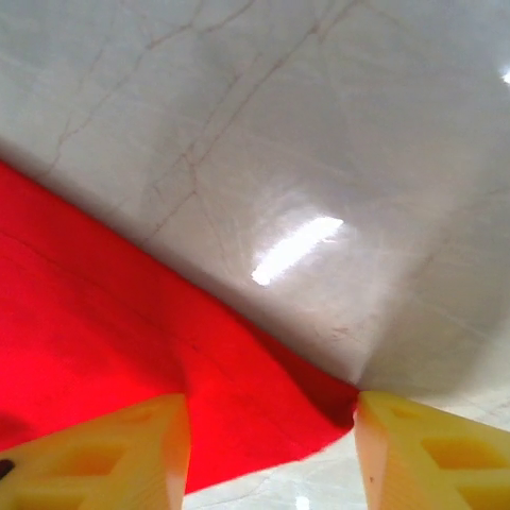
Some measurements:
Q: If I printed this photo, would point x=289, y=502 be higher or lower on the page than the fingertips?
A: lower
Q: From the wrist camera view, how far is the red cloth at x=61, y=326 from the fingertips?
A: approximately 4.9 centimetres
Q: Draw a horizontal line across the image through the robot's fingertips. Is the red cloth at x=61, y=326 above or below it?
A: above
